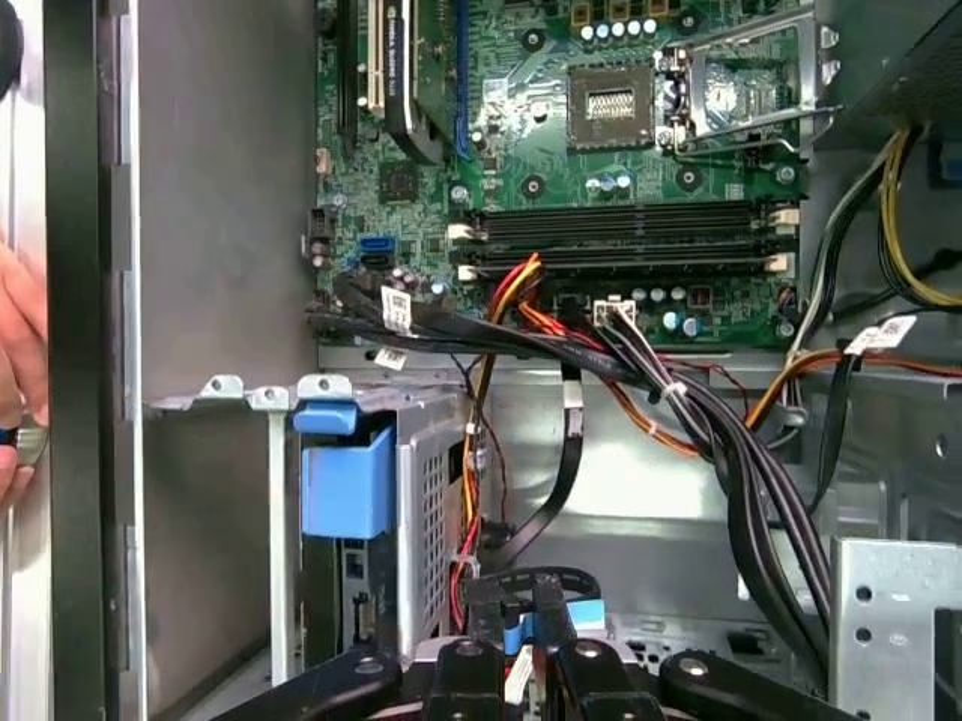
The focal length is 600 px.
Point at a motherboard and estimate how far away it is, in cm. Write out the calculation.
Pixel: (612, 138)
Endpoints: (317, 174), (804, 174)
Size in pixels = 804 - 317 = 487 px
Real size: about 24.4 cm
Depth = focal length * real size / size in pixels = 600 * 24.4 / 487 = 30.1 cm
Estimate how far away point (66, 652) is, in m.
0.176
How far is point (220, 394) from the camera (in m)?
0.180
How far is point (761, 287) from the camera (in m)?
0.279
